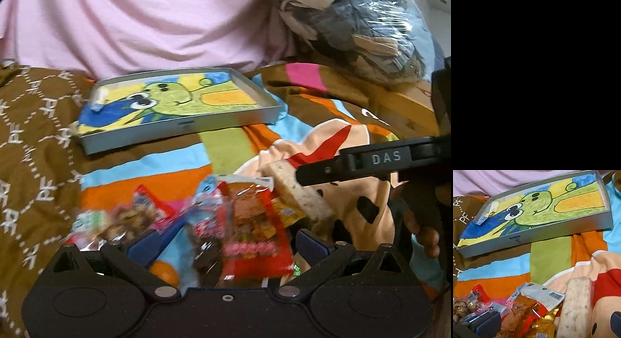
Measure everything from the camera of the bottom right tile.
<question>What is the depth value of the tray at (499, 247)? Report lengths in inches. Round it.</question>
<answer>14 inches.</answer>
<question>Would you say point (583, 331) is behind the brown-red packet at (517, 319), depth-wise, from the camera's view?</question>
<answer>No.</answer>
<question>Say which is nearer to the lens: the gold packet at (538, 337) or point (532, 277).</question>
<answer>The gold packet at (538, 337).</answer>
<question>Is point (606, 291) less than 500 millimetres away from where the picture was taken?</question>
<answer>Yes.</answer>
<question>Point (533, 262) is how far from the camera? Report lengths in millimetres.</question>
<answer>311 millimetres.</answer>
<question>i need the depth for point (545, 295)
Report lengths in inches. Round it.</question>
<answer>10 inches.</answer>
